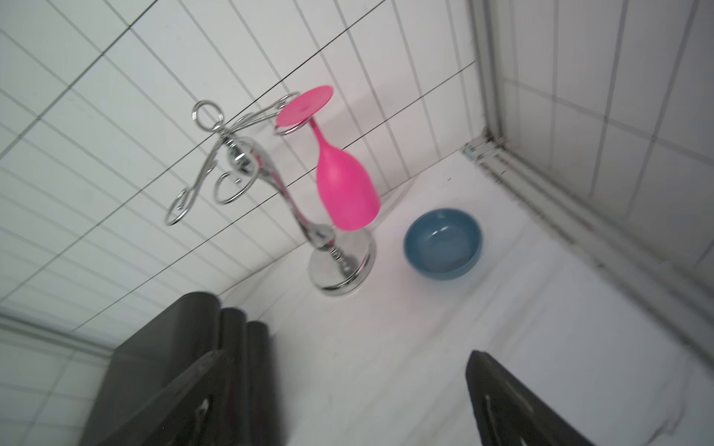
Prompt: Distance between end-effector fingertips and the blue bowl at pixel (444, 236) in millimetres? No need to be exact.
Response: 367 mm.

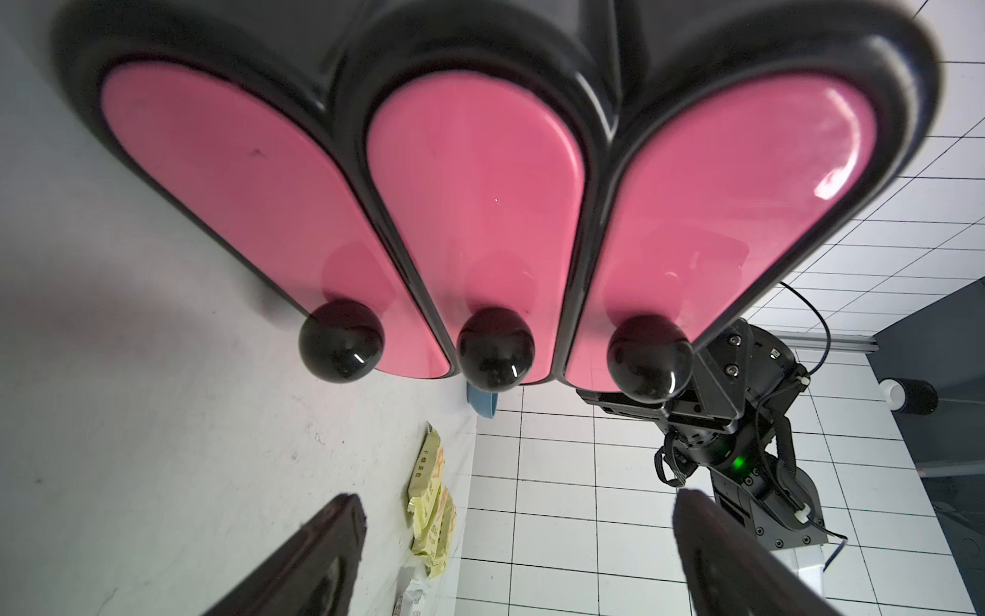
Prompt: Distance between end-effector fingertips and the pulled-out pink drawer at pixel (231, 157) in millimetres? No need to be exact.
Response: 100 mm.

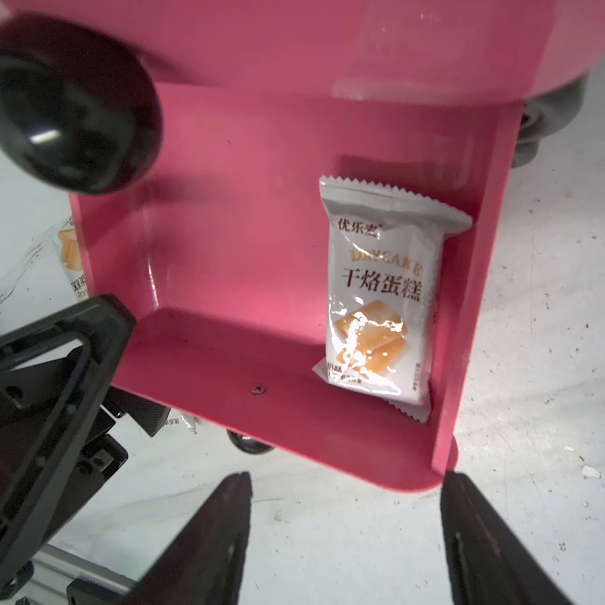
Prompt: Distance between end-effector fingertips and the pulled-out pink plastic drawer at pixel (205, 246) in millimetres? No need to be exact.
Response: 135 mm.

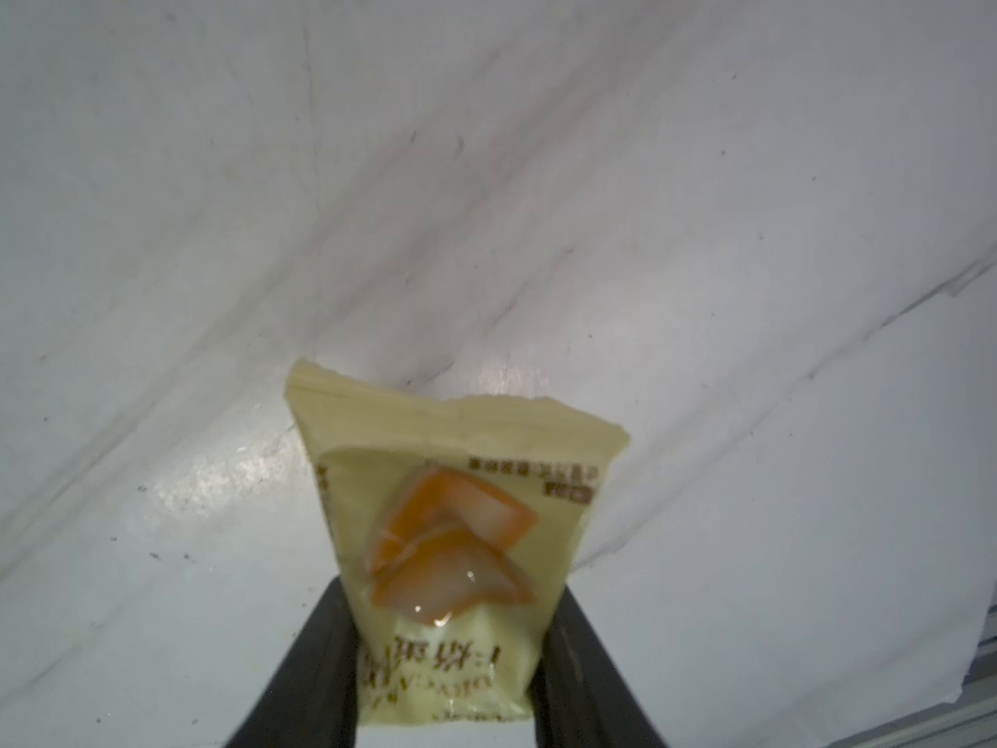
Prompt: Distance between end-effector fingertips and the pale yellow cookie packet in millimetres? No need to be exact.
Response: 28 mm.

